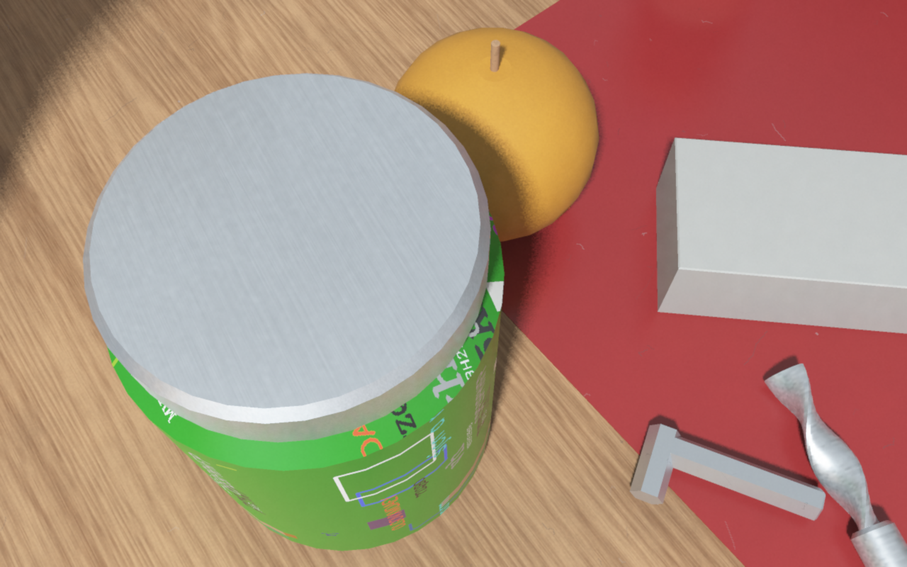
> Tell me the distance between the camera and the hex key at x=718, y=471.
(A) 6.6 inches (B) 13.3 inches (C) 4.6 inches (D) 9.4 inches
D
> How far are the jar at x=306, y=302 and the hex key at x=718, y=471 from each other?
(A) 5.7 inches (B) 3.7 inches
A
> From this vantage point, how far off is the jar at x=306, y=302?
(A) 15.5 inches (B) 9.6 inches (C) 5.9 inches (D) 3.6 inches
C
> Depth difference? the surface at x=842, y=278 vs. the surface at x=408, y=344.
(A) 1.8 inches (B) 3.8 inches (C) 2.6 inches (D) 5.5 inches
B
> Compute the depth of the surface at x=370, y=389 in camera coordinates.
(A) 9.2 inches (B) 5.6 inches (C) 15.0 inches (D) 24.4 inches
B
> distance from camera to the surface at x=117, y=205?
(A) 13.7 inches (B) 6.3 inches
B
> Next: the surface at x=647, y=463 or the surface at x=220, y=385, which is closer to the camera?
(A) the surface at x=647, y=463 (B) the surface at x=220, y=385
B
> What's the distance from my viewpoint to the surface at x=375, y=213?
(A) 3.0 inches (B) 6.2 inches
B
